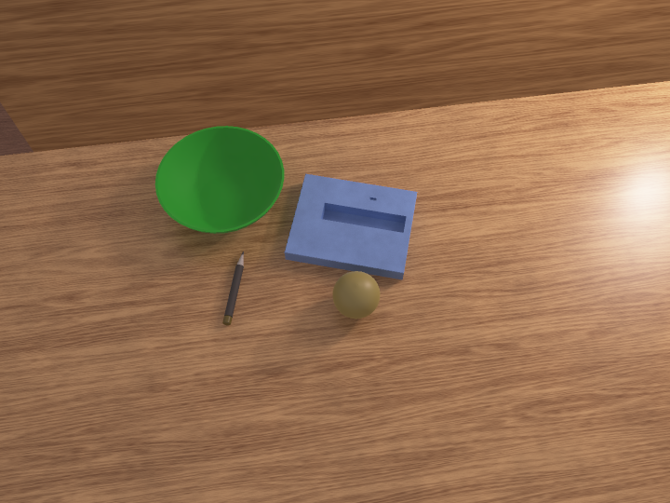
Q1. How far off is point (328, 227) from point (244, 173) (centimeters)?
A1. 15.0 centimeters

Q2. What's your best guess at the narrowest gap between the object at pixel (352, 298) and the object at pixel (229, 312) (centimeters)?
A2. 12.0 centimeters

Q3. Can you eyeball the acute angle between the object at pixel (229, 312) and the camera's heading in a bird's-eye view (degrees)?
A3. 8°

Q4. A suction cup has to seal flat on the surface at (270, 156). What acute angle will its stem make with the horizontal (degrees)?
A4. 27°

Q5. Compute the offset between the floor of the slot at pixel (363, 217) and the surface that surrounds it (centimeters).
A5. 1.7 centimeters

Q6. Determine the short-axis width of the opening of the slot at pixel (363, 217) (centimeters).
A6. 2.5 centimeters

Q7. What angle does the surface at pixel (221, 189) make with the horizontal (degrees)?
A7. 0°

